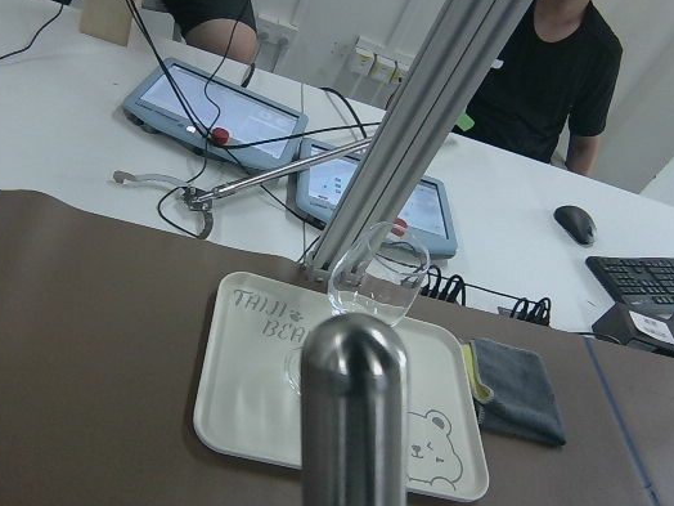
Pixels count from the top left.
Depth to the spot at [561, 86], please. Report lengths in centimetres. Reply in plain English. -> The z-distance from the camera to the spot at [561, 86] is 167.8 centimetres.
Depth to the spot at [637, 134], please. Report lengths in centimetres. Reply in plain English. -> The z-distance from the camera to the spot at [637, 134] is 238.7 centimetres.
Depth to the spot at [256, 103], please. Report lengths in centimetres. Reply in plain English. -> The z-distance from the camera to the spot at [256, 103] is 114.9 centimetres.
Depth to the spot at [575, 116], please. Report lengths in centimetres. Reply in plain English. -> The z-distance from the camera to the spot at [575, 116] is 175.6 centimetres.
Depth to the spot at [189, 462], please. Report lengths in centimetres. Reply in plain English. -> The z-distance from the camera to the spot at [189, 462] is 51.7 centimetres.
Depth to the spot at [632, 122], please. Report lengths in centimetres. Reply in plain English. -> The z-distance from the camera to the spot at [632, 122] is 241.0 centimetres.
